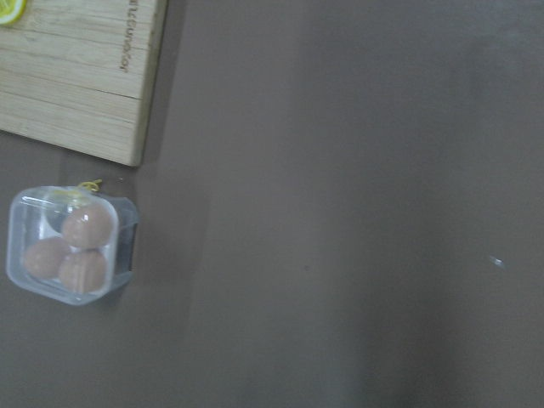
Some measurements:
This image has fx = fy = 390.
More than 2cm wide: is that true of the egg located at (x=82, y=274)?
yes
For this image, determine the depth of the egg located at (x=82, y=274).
about 36.1cm
